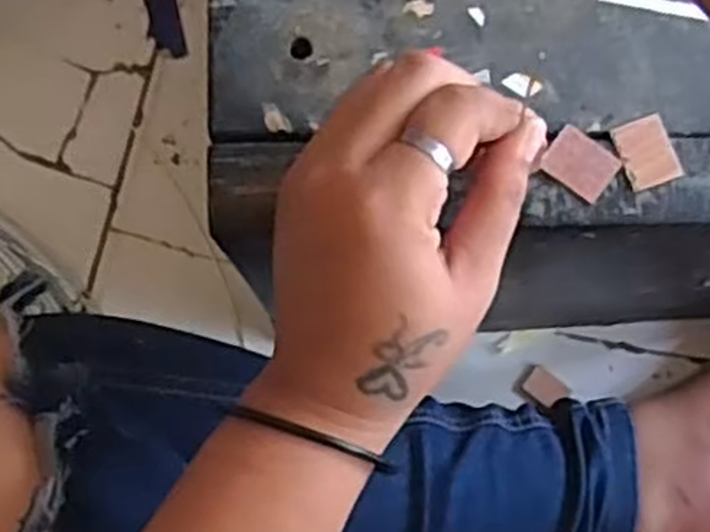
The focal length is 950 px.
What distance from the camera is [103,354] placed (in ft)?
1.319

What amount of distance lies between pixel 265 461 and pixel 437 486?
0.507 ft

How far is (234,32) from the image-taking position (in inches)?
13.95

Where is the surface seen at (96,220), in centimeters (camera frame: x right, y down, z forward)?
(-14.2, -2.2, 55.7)

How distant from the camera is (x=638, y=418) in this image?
470 mm

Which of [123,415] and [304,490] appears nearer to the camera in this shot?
[304,490]

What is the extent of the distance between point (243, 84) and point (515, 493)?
223mm

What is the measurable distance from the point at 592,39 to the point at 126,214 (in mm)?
304

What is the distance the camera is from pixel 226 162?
342mm

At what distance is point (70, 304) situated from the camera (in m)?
0.544

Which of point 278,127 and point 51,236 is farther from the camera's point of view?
point 51,236

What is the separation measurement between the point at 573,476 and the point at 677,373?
11.5 centimetres

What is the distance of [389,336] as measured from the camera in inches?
11.14

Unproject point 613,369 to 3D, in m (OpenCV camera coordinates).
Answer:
(0.147, 0.059, 0.523)

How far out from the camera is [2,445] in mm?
370

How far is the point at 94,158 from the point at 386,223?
0.338m

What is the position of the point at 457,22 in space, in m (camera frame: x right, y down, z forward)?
(0.038, -0.086, 0.353)

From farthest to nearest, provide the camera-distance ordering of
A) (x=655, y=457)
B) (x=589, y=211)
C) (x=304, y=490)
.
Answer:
1. (x=655, y=457)
2. (x=589, y=211)
3. (x=304, y=490)

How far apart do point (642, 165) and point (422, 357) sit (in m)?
0.112

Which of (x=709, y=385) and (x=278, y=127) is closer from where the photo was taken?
(x=278, y=127)

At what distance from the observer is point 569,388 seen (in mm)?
517

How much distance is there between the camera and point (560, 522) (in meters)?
0.442

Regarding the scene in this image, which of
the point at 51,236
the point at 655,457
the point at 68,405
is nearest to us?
the point at 68,405
